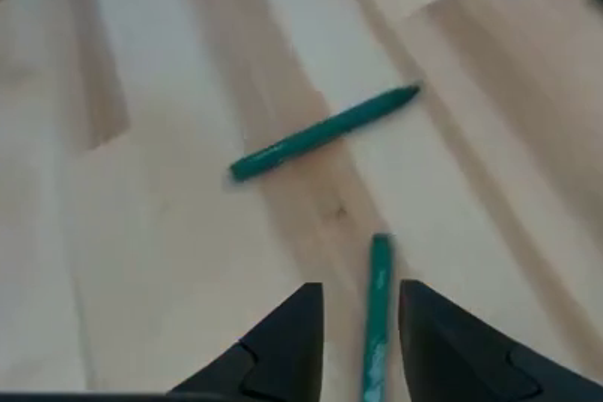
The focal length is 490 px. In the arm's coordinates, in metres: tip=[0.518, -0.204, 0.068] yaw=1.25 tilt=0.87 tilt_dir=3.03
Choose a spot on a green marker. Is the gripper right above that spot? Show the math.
Green marker: pixel (313, 136)
Going straight down, the gripper lands at: (396, 363)
Error right in the image ≈ -0.026 m
Error up in the image ≈ 0.095 m
Image right, in the arm's axes = (cos(yaw), sin(yaw)) = (cos(1.25), sin(1.25)) = (0.315, 0.949)
Image up, in the arm's axes = (-sin(yaw), cos(yaw)) = (-0.949, 0.315)
Move = error right × image right + error up × image up = -0.026 × (0.315, 0.949) + 0.095 × (-0.949, 0.315) = (-0.098, 0.005) m
New position = tip + move = (0.518, -0.204) + (-0.098, 0.005) = (0.420, -0.199) m
Length of the move = √((-0.098)² + 0.005²) = 0.098 m
Lined up (within 0.02 m)? 0.098 ≥ 0.02, so no
